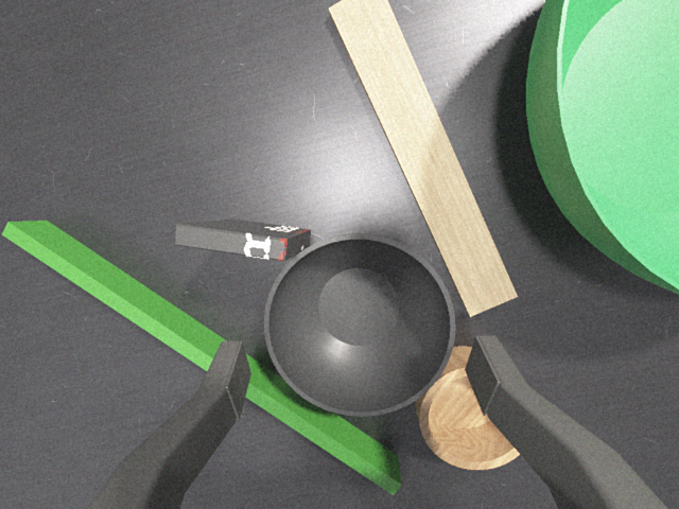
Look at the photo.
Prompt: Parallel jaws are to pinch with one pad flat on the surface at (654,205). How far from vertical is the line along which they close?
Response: 0 degrees.

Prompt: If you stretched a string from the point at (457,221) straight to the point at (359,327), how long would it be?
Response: 84 mm.

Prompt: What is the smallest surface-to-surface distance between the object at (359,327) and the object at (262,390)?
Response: 24 mm.

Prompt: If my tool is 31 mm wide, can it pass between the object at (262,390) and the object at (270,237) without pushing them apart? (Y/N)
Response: Y.

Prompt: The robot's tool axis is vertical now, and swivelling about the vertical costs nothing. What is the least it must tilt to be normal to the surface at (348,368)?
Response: 46 degrees.

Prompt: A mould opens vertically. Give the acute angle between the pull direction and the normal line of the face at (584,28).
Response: 35 degrees.

